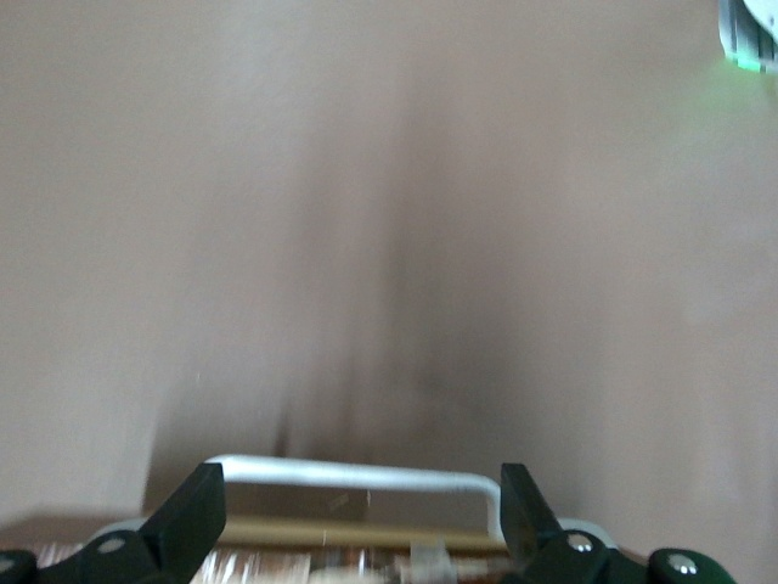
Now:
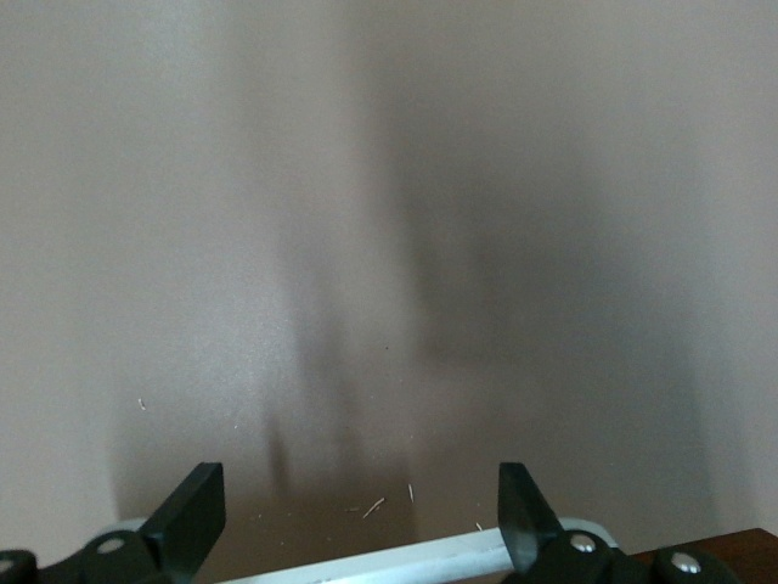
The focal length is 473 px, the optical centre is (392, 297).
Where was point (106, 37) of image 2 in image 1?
[258, 139]
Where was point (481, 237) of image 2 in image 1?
[460, 333]
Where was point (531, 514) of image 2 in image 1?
on the gripper
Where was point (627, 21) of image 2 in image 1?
[579, 227]
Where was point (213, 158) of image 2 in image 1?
[301, 231]
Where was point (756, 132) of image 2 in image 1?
[645, 317]
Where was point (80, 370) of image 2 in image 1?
[163, 343]
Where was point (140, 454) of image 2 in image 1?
[183, 416]
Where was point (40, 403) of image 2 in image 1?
[125, 358]
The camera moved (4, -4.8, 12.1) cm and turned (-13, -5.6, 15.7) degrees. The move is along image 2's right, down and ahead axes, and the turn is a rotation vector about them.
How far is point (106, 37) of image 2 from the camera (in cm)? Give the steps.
Match in image 1: (258, 139)
Lens distortion: small
Without the rotation = (258, 139) rotated by (13, 5.6, -15.7) degrees = (241, 57)
Shift in x = 241 − 106 = 135 px
Pixels from centre = 241 − 392 = -151 px
Depth = (focal length × move right − pixels from centre × move ahead) / shift = (473 × 4 − (-151) × 12.1) / 135 = (1892 − (-1827.1)) / 135 = 3719.1 / 135 = 27.5 cm
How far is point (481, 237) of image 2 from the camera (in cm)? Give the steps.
Match in image 1: (460, 333)
Lens distortion: small
Without the rotation = (460, 333) rotated by (13, 5.6, -15.7) degrees = (501, 199)
Shift in y = 199 − 237 = -38 px
Pixels from centre = 199 − 297 = -98 px
Depth = (focal length × move down − pixels from centre × move ahead) / shift = (473 × (-4.8) − (-98) × 12.1) / (-38) = (-2270.4 − (-1185.8)) / (-38) = -1084.6 / (-38) = 28.5 cm
